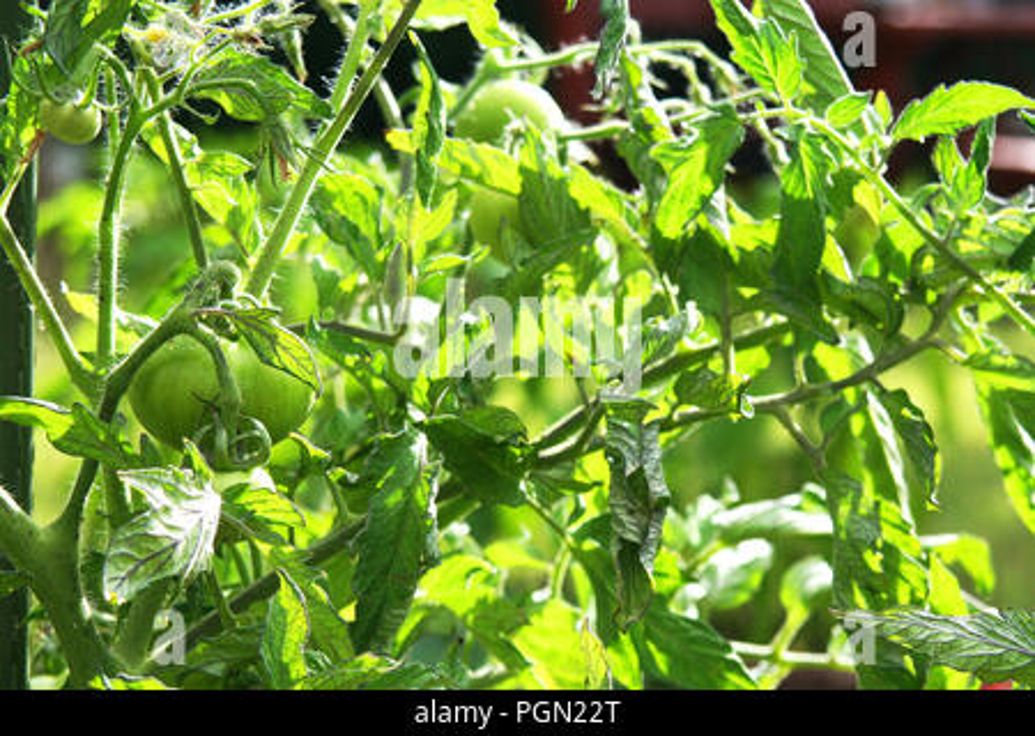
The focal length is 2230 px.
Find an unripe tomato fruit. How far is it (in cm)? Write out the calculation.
Location: (198, 385)
Opposite edges: (129, 387), (311, 396)
Size in pixels = √((311 − 129)² + (396 − 387)²) = 182 px
Real size ≈ 5.4 cm
Distance = focal length × real size ÷ size in pixels = 2230 × 5.4 ÷ 182 = 66.2 cm
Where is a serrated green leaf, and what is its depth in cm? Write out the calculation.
Location: (633, 504)
Opposite edges: (631, 401), (635, 619)
Size in pixels = √((635 − 631)² + (619 − 401)²) = 218 px
Real size ≈ 6.4 cm
Distance = focal length × real size ÷ size in pixels = 2230 × 6.4 ÷ 218 = 65.5 cm
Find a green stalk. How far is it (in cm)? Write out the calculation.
Location: (111, 242)
Opposite edges: (100, 369), (134, 104)
Size in pixels = √((134 − 100)² + (369 − 104)²) = 267 px
Real size ≈ 8.3 cm
Distance = focal length × real size ÷ size in pixels = 2230 × 8.3 ÷ 267 = 69.3 cm
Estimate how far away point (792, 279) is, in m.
0.75
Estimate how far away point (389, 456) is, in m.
0.69
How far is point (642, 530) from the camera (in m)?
0.65
